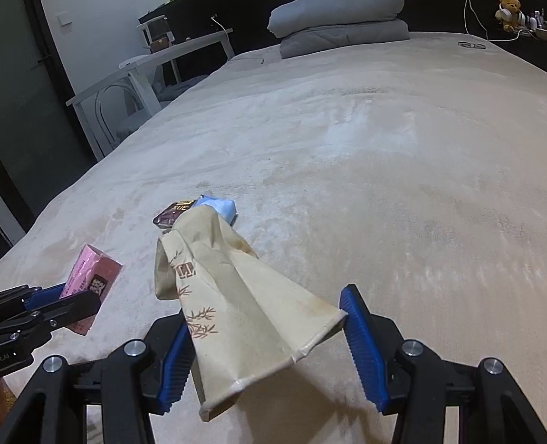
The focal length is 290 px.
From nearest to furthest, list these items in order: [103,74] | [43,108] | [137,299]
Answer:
[137,299] → [43,108] → [103,74]

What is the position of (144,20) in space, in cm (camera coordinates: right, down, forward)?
(-98.3, -154.1, 167.3)

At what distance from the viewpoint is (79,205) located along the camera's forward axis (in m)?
0.48

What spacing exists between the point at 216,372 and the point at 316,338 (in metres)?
0.03

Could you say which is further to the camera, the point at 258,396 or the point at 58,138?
the point at 58,138

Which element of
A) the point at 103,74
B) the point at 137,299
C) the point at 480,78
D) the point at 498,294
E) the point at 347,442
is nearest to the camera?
the point at 347,442

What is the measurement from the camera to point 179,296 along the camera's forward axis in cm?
9.5

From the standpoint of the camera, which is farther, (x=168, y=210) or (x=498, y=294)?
(x=168, y=210)

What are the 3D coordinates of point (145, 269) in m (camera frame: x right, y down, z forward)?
(-0.145, 0.055, 0.308)

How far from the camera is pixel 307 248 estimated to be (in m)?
0.25

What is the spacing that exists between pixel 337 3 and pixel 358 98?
965 mm

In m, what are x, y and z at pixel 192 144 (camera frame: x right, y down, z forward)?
(-0.156, -0.149, 0.535)

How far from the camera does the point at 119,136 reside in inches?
56.92

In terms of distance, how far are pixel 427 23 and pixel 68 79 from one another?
210.7cm

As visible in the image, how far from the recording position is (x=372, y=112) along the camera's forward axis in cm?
43.6

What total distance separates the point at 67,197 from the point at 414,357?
27.76 inches

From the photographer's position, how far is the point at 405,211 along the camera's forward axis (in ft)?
0.88

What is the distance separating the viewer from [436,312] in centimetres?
18.9

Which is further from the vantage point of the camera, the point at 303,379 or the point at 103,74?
the point at 103,74

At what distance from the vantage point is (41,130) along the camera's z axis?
113.1 centimetres

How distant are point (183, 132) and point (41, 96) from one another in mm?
1230

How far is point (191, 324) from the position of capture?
0.285ft

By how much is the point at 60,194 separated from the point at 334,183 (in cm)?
67.2
